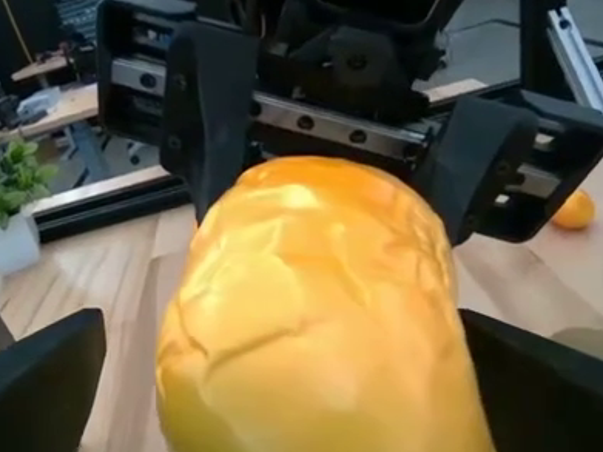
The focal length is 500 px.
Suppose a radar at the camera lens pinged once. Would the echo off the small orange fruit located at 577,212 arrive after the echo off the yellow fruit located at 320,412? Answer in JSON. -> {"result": "yes"}
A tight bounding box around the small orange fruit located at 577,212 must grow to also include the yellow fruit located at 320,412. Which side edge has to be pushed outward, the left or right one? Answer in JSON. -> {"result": "left"}
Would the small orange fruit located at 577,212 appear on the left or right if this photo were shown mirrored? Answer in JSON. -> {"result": "left"}
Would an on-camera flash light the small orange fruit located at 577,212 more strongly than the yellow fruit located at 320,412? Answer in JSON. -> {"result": "no"}
